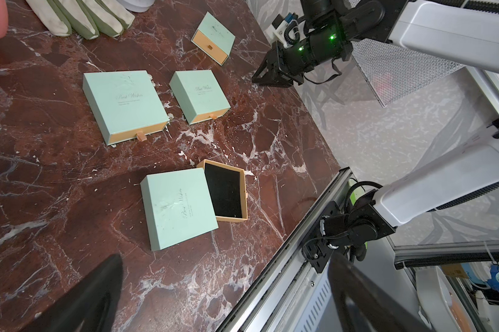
**If the gripper's lateral error is its position minus the marble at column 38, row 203's, with rightward positive in the camera view, is that error positive or negative?**
Positive.

**Which way should the marble be pushed to move it toward the nearest side edge of the photo, right or left?**
Left.

